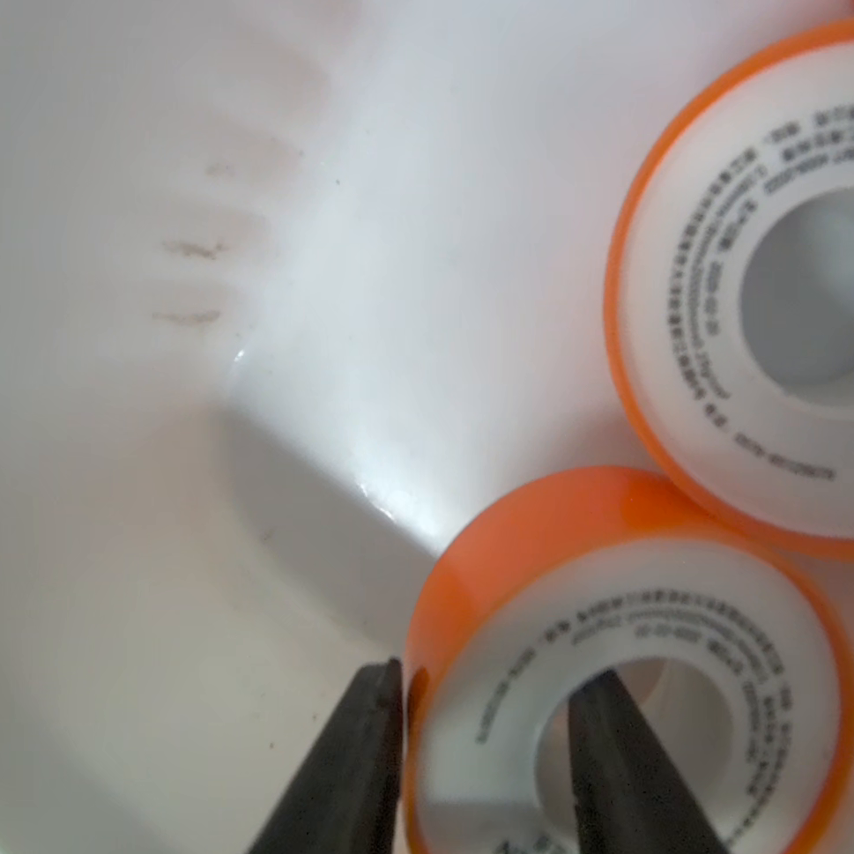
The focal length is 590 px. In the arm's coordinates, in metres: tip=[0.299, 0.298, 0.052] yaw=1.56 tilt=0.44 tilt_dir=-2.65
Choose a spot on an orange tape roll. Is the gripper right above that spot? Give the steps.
Orange tape roll: at (592, 577)
Going straight down, the gripper lands at: (485, 703)
Error right in the image ≈ 0.017 m
Error up in the image ≈ 0.025 m
Image right, in the arm's axes = (cos(yaw), sin(yaw)) = (cos(1.56), sin(1.56)) = (0.011, 1.000)
Image up, in the arm's axes = (-sin(yaw), cos(yaw)) = (-1.000, 0.011)
Move = error right · image right + error up · image up = 0.017 · (0.011, 1.000) + 0.025 · (-1.000, 0.011) = (-0.025, 0.017) m
Target = tip + move = (0.299, 0.298) + (-0.025, 0.017) = (0.274, 0.315) m
Distance to move = √((-0.025)² + 0.017²) = 0.030 m
Lined up (within 0.02 m)? 0.030 ≥ 0.02, so no
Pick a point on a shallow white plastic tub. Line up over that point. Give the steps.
Shallow white plastic tub: at (305, 88)
Going straight down, the gripper lands at: (485, 703)
Error right in the image ≈ -0.042 m
Error up in the image ≈ 0.100 m
Image right, in the arm's axes = (cos(yaw), sin(yaw)) = (cos(1.56), sin(1.56)) = (0.011, 1.000)
Image up, in the arm's axes = (-sin(yaw), cos(yaw)) = (-1.000, 0.011)
Move = error right · image right + error up · image up = -0.042 · (0.011, 1.000) + 0.100 · (-1.000, 0.011) = (-0.100, -0.041) m
Target = tip + move = (0.299, 0.298) + (-0.100, -0.041) = (0.199, 0.257) m
Distance to move = √((-0.100)² + (-0.041)²) = 0.108 m
Lined up already (within 0.02 m)? 0.108 ≥ 0.02, so no
